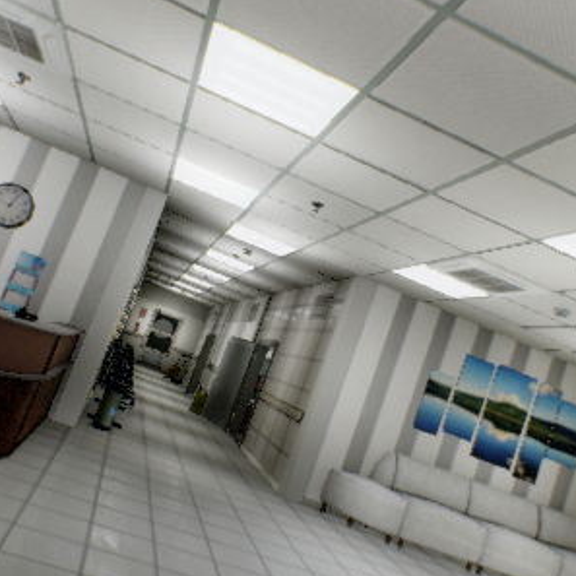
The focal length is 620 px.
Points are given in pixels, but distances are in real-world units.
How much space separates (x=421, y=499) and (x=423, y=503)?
0.21 m

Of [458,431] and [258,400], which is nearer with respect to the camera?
[458,431]

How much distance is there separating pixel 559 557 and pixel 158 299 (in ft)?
65.3

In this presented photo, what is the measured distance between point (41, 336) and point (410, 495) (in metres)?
5.58

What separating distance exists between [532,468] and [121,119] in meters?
7.73

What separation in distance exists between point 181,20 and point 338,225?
139 inches

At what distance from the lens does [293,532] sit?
6.78m

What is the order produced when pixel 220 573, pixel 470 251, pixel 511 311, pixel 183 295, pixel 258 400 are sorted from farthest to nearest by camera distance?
pixel 183 295 > pixel 258 400 > pixel 511 311 > pixel 470 251 > pixel 220 573

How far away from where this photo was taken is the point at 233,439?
1276cm

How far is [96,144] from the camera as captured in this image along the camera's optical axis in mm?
7162

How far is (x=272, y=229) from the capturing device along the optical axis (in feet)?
26.8

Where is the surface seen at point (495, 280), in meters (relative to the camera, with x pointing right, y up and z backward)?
(2.14, 0.08, -6.50)

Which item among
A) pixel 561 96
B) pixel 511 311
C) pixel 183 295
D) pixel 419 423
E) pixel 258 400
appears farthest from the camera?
pixel 183 295

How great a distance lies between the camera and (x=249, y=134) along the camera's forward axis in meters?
5.12

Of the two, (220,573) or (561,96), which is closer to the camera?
(561,96)

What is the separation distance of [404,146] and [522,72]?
1306 mm

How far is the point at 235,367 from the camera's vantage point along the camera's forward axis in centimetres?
1422

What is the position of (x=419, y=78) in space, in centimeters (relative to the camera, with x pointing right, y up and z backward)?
(71, 114, -340)

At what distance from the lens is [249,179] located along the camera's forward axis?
634 centimetres

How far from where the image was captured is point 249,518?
6.63 meters

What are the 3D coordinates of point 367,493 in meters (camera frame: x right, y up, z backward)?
(1.02, -2.68, -8.12)

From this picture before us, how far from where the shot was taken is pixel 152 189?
8.34m

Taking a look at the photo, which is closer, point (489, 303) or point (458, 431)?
point (489, 303)
